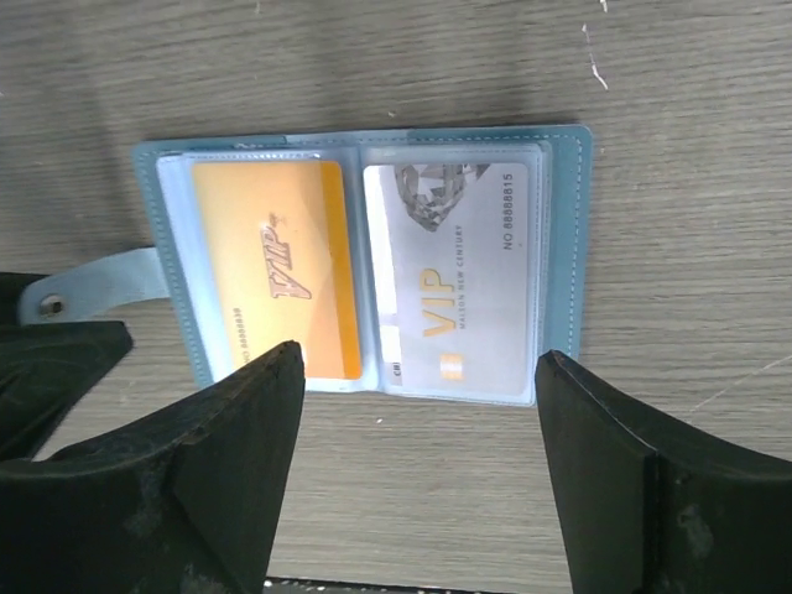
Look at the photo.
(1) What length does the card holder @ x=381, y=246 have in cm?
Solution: It measures roughly 15.8 centimetres.
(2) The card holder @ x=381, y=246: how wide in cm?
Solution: Maybe 9.7 centimetres.
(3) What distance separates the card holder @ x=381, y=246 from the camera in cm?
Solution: 18.6 centimetres from the camera.
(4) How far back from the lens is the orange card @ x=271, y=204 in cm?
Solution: The depth is 18.6 centimetres.
